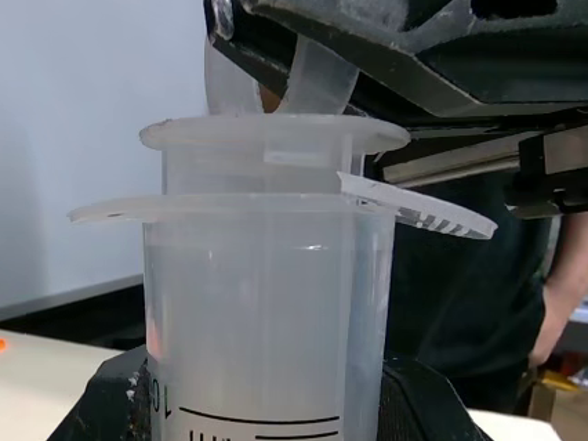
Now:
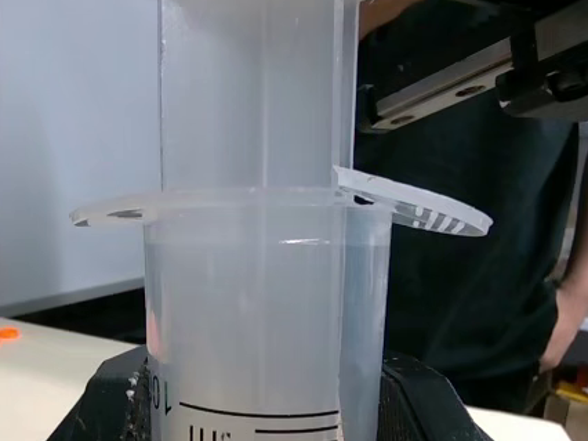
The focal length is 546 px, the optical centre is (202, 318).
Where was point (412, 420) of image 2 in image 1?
on the gripper
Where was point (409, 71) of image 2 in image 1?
moved
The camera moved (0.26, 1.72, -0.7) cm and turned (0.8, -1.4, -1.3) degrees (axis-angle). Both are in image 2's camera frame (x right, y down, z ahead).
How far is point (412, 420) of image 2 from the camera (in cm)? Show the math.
In image 1: it moves with the camera, so can't triangulate
Depth ≈ 7.2 cm
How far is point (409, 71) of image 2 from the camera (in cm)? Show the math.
In image 1: it moved, so can't triangulate
Depth ≈ 13.4 cm
